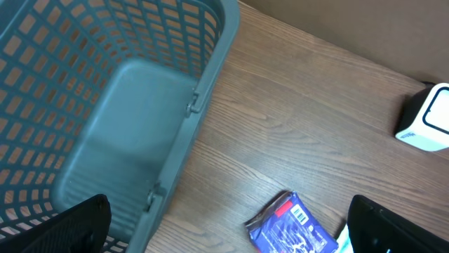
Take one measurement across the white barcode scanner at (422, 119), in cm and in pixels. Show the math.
Real span ≈ 12.9 cm
Opposite edges: (422, 91), (422, 149)
Span in pixels = 149 - 91 = 58 px
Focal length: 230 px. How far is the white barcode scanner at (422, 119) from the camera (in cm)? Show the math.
Depth = focal length · real span / span in pixels = 230 · 12.9 / 58 = 51.2 cm
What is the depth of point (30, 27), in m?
0.302
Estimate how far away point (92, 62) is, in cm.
43.9
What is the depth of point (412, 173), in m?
0.504
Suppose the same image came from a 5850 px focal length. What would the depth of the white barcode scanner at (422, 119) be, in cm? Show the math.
Depth = focal length · real span / span in pixels = 5850 · 12.9 / 58 = 1301.1 cm
